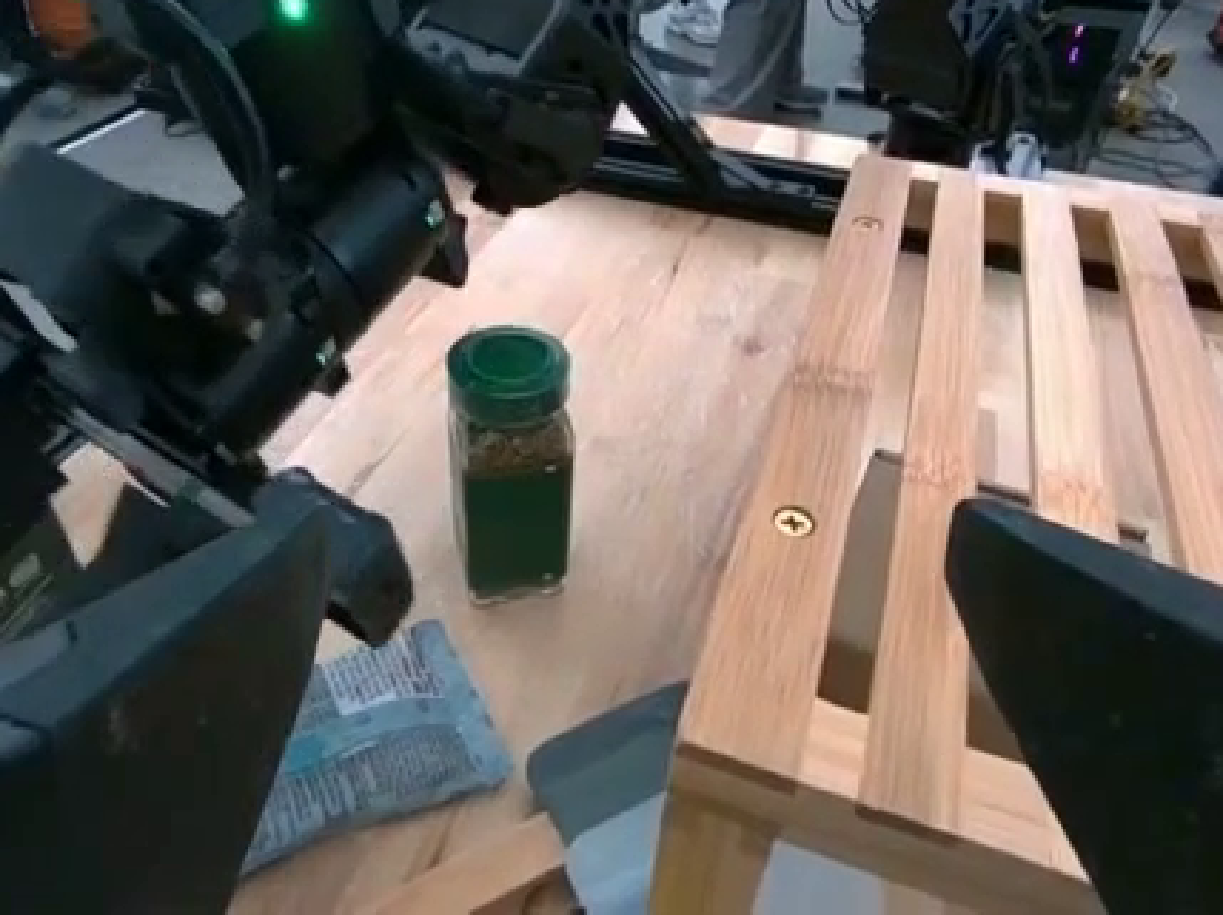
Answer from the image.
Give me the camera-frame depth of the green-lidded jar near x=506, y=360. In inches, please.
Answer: 13.1 in
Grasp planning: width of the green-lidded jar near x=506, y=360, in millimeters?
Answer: 44 mm
